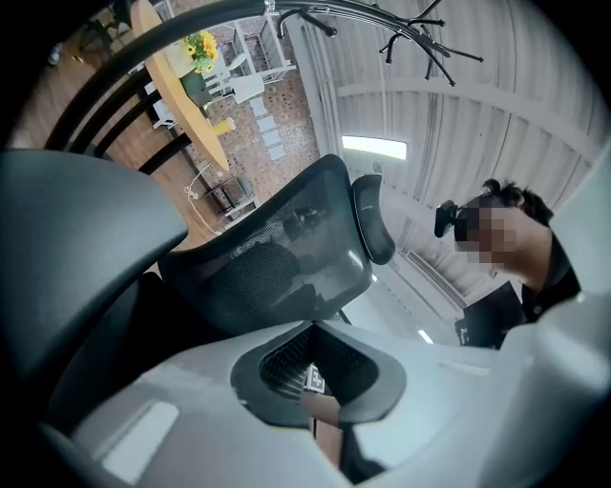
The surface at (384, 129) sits 160.6cm from the camera.
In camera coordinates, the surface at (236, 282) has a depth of 29.5cm.
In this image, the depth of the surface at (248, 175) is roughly 230.5cm.
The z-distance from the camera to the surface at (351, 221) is 45.9cm.
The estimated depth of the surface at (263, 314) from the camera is 35.8cm.
